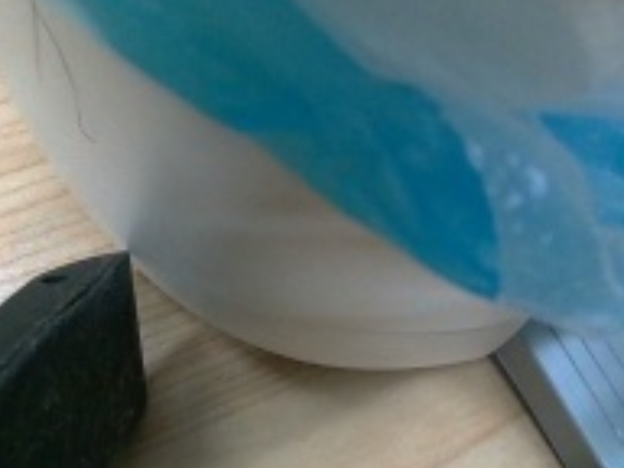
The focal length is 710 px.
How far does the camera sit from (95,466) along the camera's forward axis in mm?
81

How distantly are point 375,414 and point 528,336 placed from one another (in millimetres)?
26

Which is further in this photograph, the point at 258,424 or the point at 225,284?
the point at 258,424

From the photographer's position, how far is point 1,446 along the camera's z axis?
0.213 ft

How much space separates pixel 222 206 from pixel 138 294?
0.128ft

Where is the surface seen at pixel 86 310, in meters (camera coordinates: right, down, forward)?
(-0.025, 0.009, 0.081)

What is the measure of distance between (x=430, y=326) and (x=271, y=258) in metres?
0.02

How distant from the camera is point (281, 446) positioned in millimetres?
103

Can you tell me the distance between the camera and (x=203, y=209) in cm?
8.3

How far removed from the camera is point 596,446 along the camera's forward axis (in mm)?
96

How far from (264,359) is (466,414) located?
3.2 centimetres

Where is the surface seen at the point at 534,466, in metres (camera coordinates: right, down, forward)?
(0.034, 0.035, 0.103)

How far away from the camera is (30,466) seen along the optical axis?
69 millimetres

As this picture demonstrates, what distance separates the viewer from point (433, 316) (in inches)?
3.25

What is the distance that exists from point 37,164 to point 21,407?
0.07m

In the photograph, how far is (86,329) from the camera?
0.263 feet

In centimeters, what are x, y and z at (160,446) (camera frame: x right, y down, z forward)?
(-2.1, 3.1, 10.2)

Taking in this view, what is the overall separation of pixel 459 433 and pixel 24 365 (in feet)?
0.21

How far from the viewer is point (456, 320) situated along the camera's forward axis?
0.275 ft
